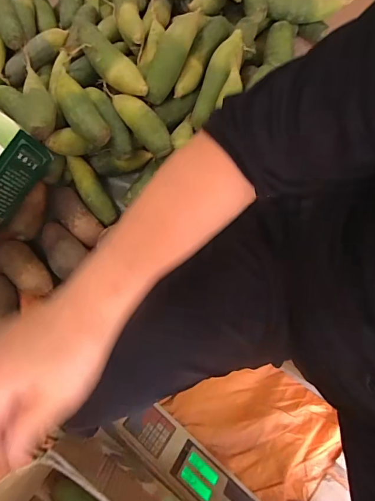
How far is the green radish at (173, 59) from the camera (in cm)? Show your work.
Opposite edges: (189, 12), (150, 103)
Actual size ≈ 19.5 cm
Apparent size = √((189 − 150)² + (103 − 12)²) = 99 px
Focal length ≈ 370 px
Distance = focal length × actual size / apparent size = 370 × 19.5 / 99 = 72.9 cm
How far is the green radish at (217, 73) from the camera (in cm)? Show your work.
Opposite edges: (233, 31), (199, 129)
Actual size ≈ 20.0 cm
Apparent size = √((233 − 199)² + (129 − 31)²) = 104 px
Distance = focal length × actual size / apparent size = 370 × 20.0 / 104 = 71.2 cm
